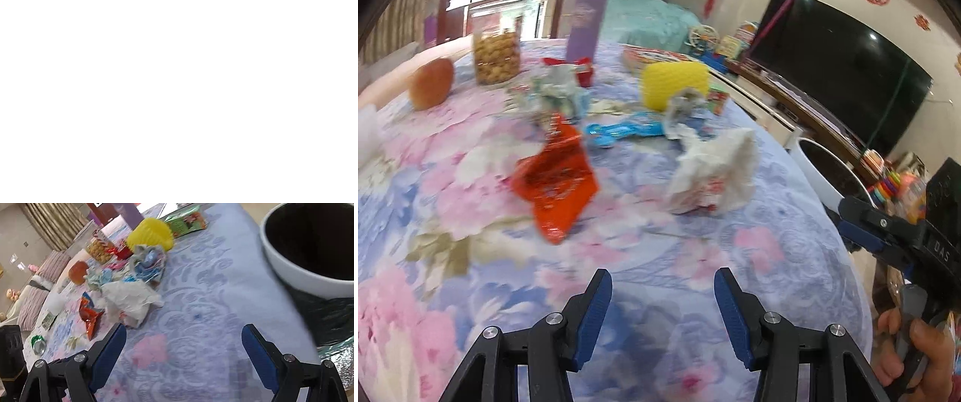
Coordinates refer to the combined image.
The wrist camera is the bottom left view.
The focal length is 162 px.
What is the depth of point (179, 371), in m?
0.138
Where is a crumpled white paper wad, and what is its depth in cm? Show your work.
Location: (130, 300)
Edge pixels: (116, 281), (146, 316)
Apparent size = √((146 - 116)² + (316 - 281)²) = 46 px
Physical size ≈ 5.7 cm
Depth = focal length · physical size / apparent size = 162 · 5.7 / 46 = 20.1 cm
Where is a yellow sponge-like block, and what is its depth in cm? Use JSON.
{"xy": [150, 235], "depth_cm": 26.9}
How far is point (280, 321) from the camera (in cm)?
12.1
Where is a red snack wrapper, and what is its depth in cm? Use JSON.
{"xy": [90, 313], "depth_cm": 26.2}
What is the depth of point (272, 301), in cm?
13.7
